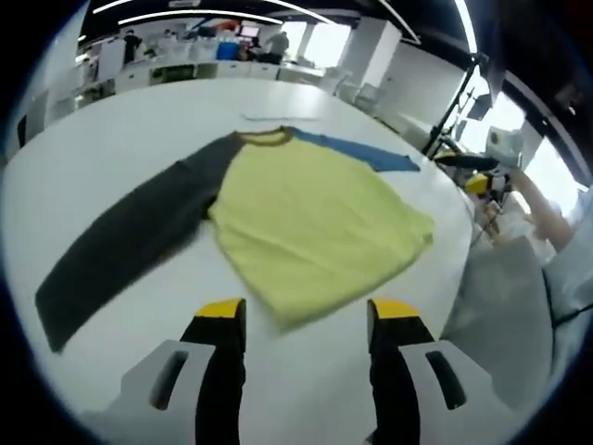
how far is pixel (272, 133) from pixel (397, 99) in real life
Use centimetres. 503.5
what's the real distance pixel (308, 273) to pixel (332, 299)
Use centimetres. 3.7
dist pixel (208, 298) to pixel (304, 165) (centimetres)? 26.9
